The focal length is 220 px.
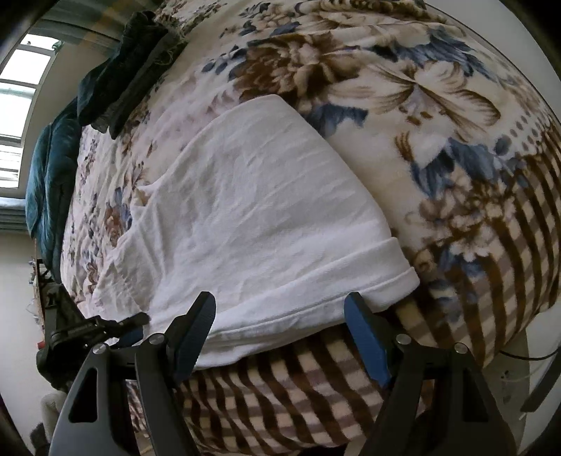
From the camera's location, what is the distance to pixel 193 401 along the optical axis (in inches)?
10.02

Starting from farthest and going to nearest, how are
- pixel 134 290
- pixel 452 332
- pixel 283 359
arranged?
pixel 134 290 → pixel 283 359 → pixel 452 332

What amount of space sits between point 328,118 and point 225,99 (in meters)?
0.138

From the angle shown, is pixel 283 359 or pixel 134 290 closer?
pixel 283 359

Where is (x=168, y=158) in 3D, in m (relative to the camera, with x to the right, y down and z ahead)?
(-0.151, -0.114, 0.261)

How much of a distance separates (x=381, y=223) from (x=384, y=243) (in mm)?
16

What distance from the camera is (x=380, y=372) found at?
2.55 inches

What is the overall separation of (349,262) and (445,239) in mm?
98

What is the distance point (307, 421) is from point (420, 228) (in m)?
0.227

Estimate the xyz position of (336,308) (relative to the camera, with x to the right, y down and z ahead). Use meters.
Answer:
(0.043, 0.049, 0.147)

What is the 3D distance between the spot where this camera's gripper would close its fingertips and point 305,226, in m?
0.068

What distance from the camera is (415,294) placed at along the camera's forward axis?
15.8 cm

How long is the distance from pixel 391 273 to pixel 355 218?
0.159 ft

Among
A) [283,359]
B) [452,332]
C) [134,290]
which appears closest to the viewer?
[452,332]

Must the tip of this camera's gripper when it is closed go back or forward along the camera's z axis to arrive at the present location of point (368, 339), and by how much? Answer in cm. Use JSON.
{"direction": "back", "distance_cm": 4.9}

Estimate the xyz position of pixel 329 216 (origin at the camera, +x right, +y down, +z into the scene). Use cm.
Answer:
(4.0, -1.9, 16.4)

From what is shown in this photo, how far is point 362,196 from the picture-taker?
0.506 feet

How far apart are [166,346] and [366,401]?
19.4 centimetres

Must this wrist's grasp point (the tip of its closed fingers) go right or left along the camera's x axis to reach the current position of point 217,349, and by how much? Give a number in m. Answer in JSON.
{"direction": "left", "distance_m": 0.060}

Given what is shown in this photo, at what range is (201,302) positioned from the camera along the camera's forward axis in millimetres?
102

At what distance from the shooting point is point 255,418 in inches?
7.83

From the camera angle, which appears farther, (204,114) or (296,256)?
(204,114)

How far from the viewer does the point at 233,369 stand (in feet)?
0.738

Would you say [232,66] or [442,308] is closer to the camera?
[442,308]

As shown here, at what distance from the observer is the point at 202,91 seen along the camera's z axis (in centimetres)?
24.5

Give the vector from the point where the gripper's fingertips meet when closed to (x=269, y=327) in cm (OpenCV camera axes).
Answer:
(-0.7, 3.2, 3.2)

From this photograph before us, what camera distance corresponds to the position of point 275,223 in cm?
18.0
